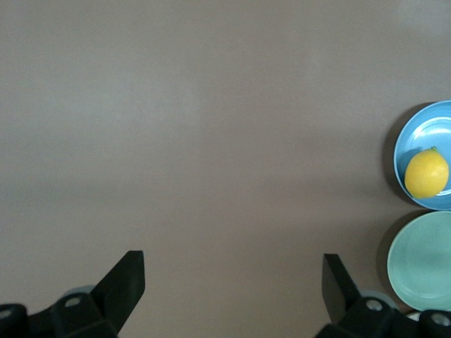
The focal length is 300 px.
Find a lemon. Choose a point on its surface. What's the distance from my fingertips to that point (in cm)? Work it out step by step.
Where the fingertips would meet: at (233, 268), depth ≈ 16.4 cm
Lemon: at (427, 174), depth ≈ 49.9 cm
Forward = object depth − fingertip depth = 49.9 − 16.4 = 33.5 cm
Right of the fingertips ≈ 30.0 cm
Down from the fingertips ≈ -2.7 cm
Distance = √(forward² + right² + down²) = √(33.5² + 30.0² + (-2.7)²) = 45.1 cm
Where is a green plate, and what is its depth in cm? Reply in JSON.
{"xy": [441, 260], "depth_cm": 57.1}
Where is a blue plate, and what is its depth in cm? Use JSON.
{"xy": [447, 155], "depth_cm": 55.3}
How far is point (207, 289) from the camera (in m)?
0.573
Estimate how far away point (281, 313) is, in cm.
58.3
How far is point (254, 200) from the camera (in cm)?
55.7
